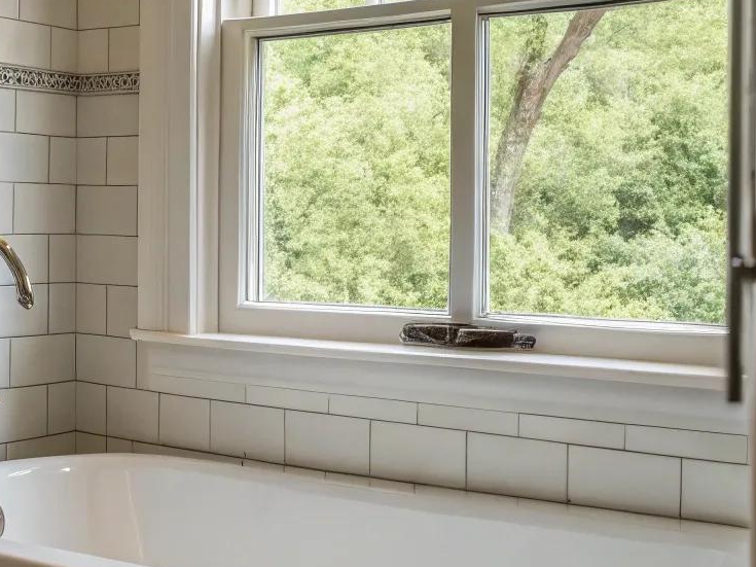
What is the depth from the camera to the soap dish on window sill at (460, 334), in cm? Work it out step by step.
Edges: (400, 332), (535, 340)
True size across the view ~ 28.3 cm
Apparent size = sqrt((535 - 400)**2 + (340 - 332)**2) = 135 px
Focal length ~ 1120 px
Distance from the camera = focal length * true size / apparent size = 1120 * 28.3 / 135 = 234.8 cm
